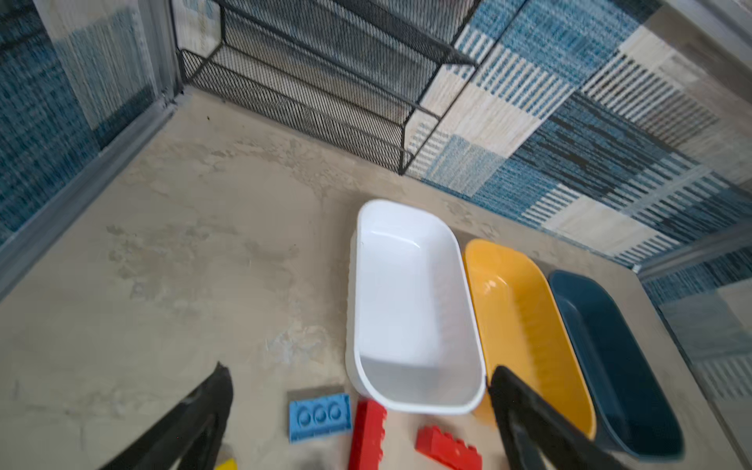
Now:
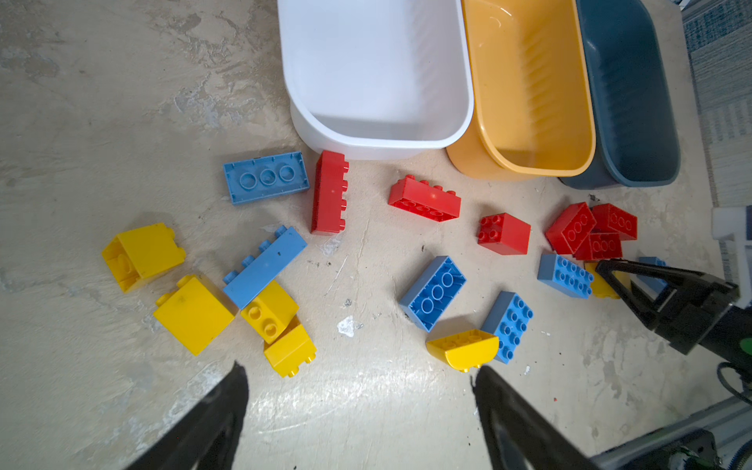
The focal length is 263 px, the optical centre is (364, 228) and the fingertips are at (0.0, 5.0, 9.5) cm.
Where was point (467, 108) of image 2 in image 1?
[481, 376]
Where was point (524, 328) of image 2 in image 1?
out of view
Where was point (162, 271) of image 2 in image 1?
out of view
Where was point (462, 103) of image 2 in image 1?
[477, 369]
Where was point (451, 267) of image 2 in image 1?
out of view
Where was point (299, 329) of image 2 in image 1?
out of view
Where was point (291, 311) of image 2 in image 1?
out of view
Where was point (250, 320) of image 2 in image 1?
out of view
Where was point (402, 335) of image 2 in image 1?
out of view
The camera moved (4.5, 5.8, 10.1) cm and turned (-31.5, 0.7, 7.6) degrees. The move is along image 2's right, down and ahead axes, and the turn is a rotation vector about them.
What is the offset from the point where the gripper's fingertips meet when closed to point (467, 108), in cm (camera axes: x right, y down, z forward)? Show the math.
Match in image 1: (481, 376)
Lens distortion: small, but non-square pixels can throw off triangulation
Depth: about 22.7 cm
Right of the camera: about 8.9 cm
Down from the camera: about -9.8 cm
From the fingertips = (right, down, depth) - fingertips = (8.9, -9.8, 22.7) - (0.0, 5.0, 9.5) = (8.9, -14.8, 13.2) cm
Would closing now pinch that exact spot? no
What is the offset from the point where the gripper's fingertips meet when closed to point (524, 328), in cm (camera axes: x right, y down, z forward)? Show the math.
Match in image 1: out of view, so can't triangulate
Depth: about 28.0 cm
Right of the camera: about 17.1 cm
Down from the camera: about 10.0 cm
From the fingertips = (right, down, depth) - fingertips = (17.1, 10.0, 28.0) - (0.0, 5.0, 9.5) = (17.1, 5.0, 18.5) cm
Would closing now pinch that exact spot? no
